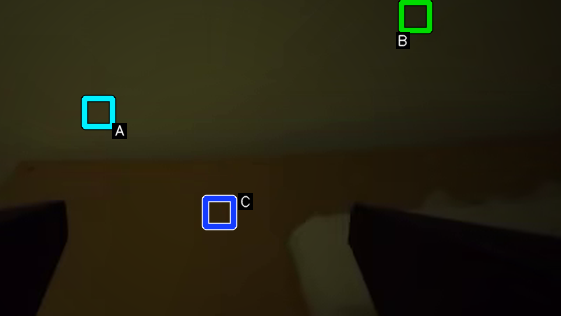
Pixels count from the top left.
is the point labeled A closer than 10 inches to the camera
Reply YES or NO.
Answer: NO.
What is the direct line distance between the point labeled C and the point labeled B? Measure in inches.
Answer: 13.6
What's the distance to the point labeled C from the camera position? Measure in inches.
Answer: 17.0
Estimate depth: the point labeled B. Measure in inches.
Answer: 22.4
